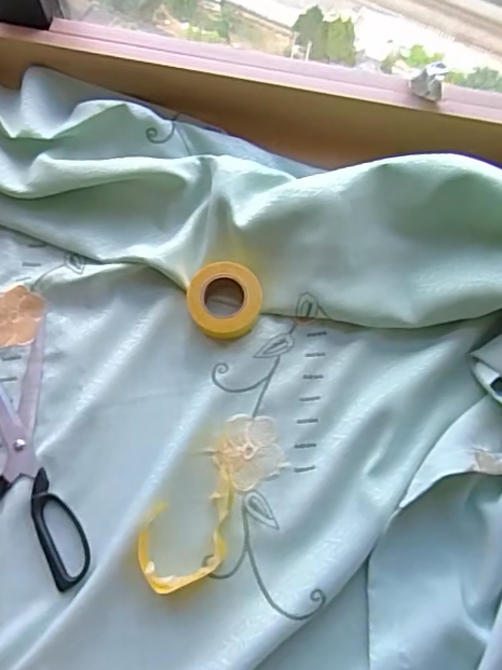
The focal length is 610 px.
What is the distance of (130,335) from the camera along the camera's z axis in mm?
561

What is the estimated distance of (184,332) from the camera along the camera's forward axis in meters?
0.559

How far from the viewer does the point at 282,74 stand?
0.594m

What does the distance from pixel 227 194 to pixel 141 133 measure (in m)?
0.118

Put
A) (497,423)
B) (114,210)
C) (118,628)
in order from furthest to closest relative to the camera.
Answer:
(114,210), (497,423), (118,628)

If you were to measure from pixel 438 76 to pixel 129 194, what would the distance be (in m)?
0.313

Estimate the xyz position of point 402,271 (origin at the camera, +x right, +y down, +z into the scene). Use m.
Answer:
(0.136, -0.058, 0.554)

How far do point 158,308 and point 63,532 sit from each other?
209 mm

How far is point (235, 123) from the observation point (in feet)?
2.162

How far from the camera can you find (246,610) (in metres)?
0.481

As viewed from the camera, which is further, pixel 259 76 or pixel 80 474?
pixel 259 76

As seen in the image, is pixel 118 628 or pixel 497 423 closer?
pixel 118 628

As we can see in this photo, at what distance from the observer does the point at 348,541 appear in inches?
19.50

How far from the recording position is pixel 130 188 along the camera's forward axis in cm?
58.4

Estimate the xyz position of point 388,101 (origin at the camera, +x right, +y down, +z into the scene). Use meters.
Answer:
(0.133, -0.227, 0.590)

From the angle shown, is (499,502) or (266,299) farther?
(266,299)

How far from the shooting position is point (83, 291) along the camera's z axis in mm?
572

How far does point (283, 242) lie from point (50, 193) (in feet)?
0.761

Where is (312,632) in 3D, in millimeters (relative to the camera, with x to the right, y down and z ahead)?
(48, 234, 499)

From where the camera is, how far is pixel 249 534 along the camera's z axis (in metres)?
0.510

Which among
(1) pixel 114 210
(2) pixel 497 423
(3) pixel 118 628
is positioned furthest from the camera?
(1) pixel 114 210

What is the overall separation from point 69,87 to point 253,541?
1.610 ft

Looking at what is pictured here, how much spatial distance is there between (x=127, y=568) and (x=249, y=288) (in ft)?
0.833
